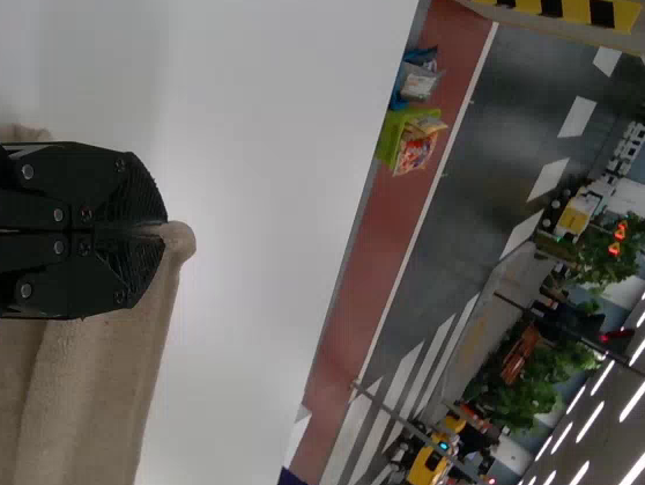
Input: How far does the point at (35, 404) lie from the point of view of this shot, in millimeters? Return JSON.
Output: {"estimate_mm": 295}
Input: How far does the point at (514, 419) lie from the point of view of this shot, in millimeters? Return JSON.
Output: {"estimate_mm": 10409}
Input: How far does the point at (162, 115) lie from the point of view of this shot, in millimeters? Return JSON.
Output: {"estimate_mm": 305}
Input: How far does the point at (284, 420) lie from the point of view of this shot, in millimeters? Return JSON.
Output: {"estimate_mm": 719}
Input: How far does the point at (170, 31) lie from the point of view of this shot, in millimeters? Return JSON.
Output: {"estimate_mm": 281}
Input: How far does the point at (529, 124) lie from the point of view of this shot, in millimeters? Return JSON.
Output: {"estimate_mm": 4507}
